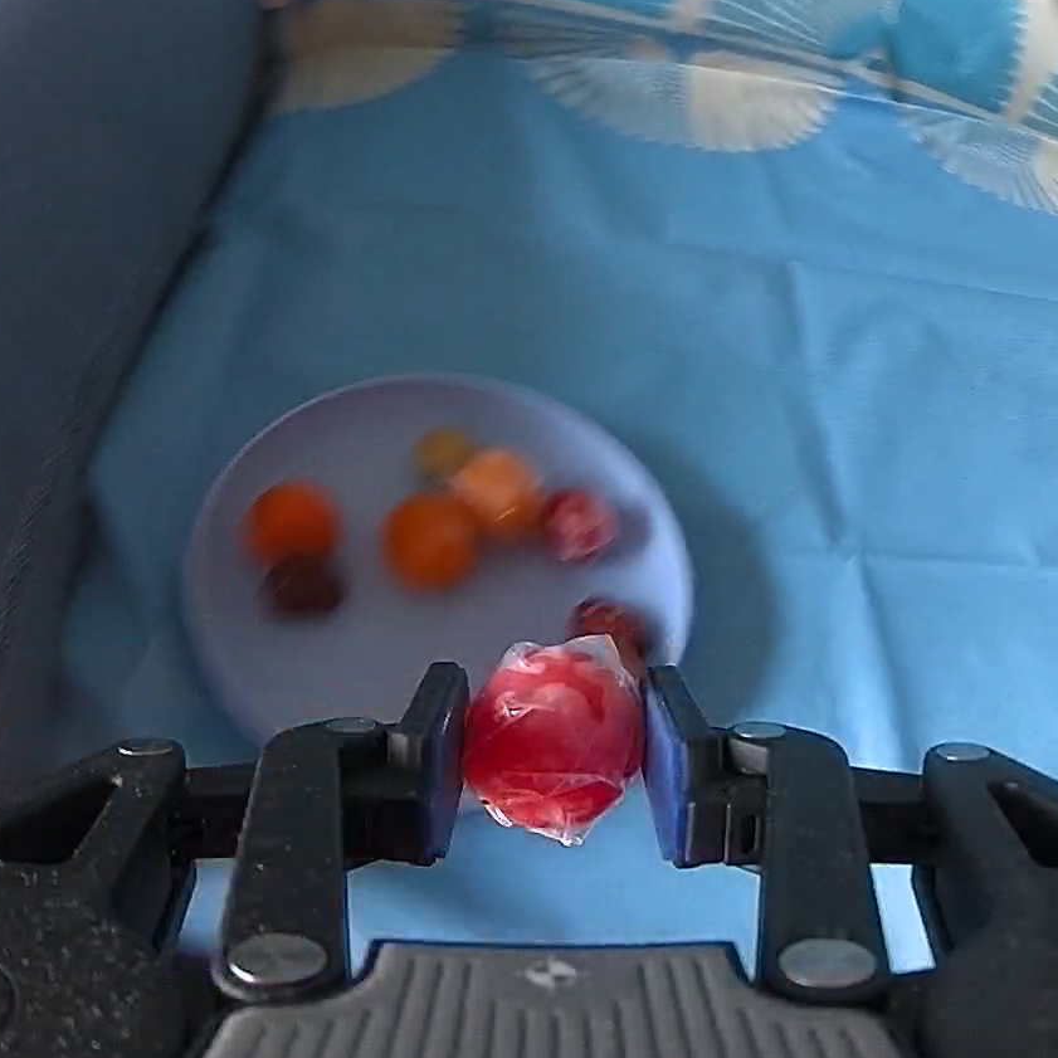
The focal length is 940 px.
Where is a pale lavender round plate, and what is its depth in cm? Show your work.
Position in the image: (232, 551)
Edge pixels: (182, 593), (662, 488)
Size in the image = √((662 − 182)² + (593 − 488)²) = 491 px
True size ≈ 20.2 cm
Depth = focal length × true size / size in the image = 940 × 20.2 / 491 = 38.7 cm
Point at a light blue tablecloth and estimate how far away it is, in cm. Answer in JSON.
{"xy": [963, 437], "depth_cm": 48.9}
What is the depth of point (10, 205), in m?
0.316
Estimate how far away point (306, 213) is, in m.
0.520
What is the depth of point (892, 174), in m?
0.637
